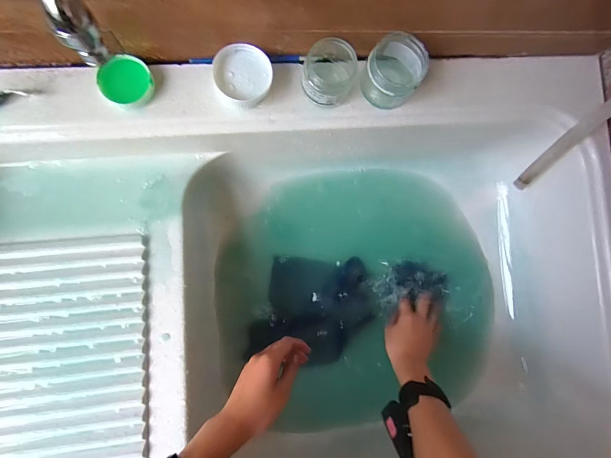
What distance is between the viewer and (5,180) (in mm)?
436

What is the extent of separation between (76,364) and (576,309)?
662 millimetres

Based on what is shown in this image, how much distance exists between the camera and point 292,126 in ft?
1.335

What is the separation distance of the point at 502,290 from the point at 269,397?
431 millimetres

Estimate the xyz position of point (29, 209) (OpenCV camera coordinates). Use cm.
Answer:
(-36.0, -2.5, 44.0)

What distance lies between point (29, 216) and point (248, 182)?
29.2cm

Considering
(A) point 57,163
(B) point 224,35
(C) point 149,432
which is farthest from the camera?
(A) point 57,163

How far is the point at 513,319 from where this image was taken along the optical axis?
0.558 m

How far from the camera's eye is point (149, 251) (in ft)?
1.442

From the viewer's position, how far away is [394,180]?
576 mm

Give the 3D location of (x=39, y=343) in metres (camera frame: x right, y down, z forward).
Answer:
(-0.317, 0.136, 0.403)

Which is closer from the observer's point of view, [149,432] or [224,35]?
[224,35]

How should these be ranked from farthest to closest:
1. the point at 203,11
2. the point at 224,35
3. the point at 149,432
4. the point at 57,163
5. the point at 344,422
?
1. the point at 344,422
2. the point at 57,163
3. the point at 149,432
4. the point at 224,35
5. the point at 203,11

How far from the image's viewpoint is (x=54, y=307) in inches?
16.23

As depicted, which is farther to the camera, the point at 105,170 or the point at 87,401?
the point at 105,170

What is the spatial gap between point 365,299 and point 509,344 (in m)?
0.249

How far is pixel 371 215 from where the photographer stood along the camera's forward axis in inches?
22.90

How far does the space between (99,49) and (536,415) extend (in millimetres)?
680

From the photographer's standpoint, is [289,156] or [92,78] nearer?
[92,78]

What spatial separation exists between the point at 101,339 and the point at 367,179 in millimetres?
449

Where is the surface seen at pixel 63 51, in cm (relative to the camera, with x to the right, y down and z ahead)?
(-27.2, -20.0, 37.9)

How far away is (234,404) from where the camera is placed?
36.5cm

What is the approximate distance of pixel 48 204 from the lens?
0.445 meters
